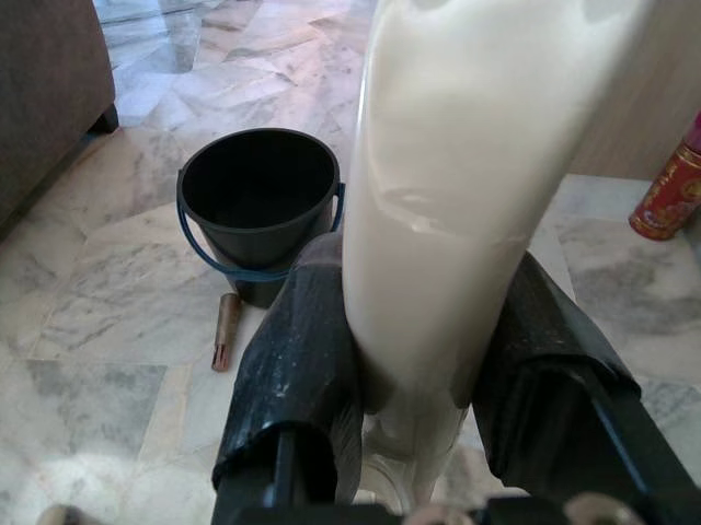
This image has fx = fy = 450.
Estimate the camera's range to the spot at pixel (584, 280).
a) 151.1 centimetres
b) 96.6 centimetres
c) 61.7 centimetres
b)
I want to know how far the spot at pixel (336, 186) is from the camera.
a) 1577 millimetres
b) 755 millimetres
b)
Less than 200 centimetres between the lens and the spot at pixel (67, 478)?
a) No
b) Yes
b)
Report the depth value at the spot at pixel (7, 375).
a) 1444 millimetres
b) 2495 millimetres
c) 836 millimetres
c)
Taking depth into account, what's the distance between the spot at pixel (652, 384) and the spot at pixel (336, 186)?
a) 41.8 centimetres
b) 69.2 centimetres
b)
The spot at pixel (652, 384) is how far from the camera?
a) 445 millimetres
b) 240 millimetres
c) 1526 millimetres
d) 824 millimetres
d)
